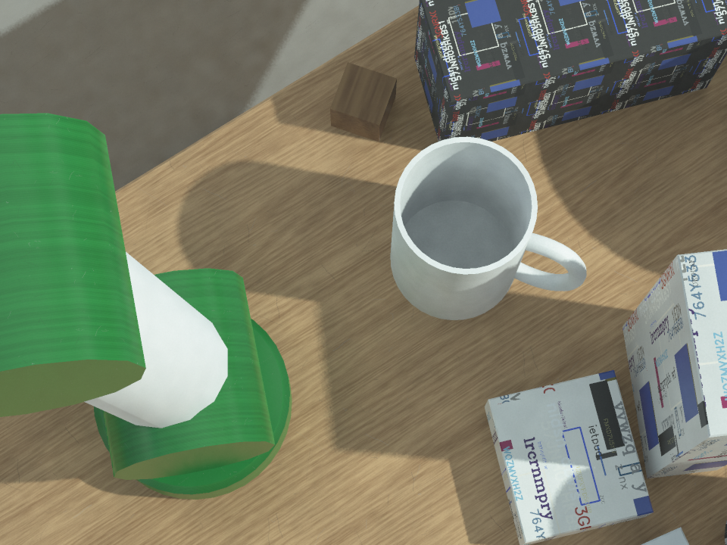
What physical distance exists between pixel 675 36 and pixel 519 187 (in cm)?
12.4

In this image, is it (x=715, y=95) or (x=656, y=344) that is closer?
(x=656, y=344)

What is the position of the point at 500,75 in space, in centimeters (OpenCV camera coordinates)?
(7.6, -10.9, 88.4)

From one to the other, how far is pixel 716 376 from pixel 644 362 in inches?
5.01

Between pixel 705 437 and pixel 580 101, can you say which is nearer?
pixel 705 437

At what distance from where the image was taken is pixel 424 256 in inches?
32.96

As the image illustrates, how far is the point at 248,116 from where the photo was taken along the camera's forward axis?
0.975 m

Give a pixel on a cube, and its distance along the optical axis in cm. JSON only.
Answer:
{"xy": [363, 101], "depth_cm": 94.5}

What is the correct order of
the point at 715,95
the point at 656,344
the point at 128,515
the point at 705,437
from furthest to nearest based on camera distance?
the point at 715,95 → the point at 128,515 → the point at 656,344 → the point at 705,437

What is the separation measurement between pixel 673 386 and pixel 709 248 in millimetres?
159

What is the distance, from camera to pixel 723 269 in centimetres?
77.8

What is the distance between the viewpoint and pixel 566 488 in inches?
35.11

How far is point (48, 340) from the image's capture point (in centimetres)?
54.6

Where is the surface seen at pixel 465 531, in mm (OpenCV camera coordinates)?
(58, 148, 915)

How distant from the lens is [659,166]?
0.968 m

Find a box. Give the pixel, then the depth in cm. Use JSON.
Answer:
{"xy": [681, 366], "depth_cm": 79.8}

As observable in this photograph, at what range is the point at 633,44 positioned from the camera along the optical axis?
0.888 metres

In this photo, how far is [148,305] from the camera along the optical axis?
66.1 cm

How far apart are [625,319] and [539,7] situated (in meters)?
0.192
